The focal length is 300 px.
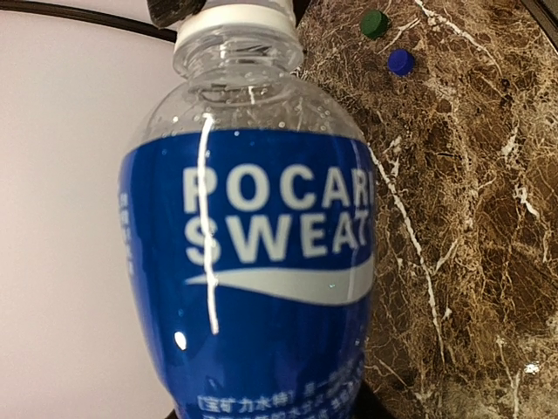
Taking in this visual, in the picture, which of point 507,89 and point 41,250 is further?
point 41,250

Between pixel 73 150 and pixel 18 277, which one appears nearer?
pixel 18 277

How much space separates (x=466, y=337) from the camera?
0.201m

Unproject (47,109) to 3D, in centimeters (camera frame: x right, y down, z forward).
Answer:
(-56.9, -25.5, 57.9)

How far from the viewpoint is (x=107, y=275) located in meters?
0.573

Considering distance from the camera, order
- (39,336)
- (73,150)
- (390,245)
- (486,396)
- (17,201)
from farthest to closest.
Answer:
1. (73,150)
2. (17,201)
3. (39,336)
4. (390,245)
5. (486,396)

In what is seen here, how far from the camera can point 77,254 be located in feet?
1.798

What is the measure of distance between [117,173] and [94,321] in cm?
34.7

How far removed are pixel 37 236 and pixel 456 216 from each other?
725 millimetres

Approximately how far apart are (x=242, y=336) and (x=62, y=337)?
65.0cm

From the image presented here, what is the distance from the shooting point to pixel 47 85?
1.932 feet

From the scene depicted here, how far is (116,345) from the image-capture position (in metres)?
0.535

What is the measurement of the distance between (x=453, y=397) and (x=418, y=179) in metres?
0.209

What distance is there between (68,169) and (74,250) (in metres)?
0.190

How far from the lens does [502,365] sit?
16.7 cm

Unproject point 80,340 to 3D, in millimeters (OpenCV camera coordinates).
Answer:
(-400, 272, 495)

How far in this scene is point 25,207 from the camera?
503 mm

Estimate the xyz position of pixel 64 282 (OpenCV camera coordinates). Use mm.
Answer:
(-438, 152, 515)

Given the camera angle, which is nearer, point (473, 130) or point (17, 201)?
point (473, 130)

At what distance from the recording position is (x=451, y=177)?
23.6 centimetres

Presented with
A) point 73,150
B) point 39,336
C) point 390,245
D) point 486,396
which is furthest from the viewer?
point 73,150

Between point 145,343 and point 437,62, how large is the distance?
0.705 metres

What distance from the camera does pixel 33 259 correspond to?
1.598ft
